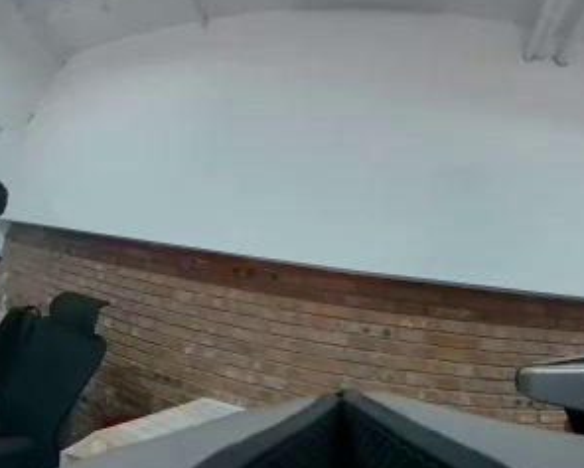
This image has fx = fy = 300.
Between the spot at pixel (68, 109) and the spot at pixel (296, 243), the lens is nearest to the spot at pixel (296, 243).
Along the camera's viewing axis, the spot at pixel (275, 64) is 170 cm out.
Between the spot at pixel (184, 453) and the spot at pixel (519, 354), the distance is 143 cm.
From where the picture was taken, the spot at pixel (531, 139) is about 114 cm away.
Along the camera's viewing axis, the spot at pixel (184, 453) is 7 cm out.
